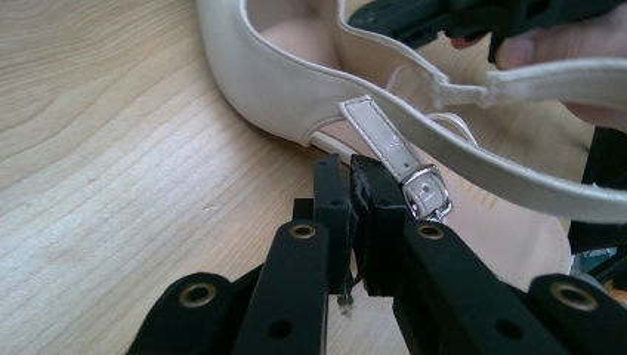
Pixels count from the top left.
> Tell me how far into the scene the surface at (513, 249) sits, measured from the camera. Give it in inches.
7.8 inches
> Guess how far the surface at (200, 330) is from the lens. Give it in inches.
2.0 inches
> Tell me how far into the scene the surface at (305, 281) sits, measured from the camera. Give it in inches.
2.3 inches
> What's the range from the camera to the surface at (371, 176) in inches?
3.4 inches
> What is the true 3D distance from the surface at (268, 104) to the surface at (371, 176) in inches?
2.6 inches
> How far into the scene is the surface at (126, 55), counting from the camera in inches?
5.7 inches
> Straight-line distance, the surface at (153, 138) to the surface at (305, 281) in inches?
4.3 inches
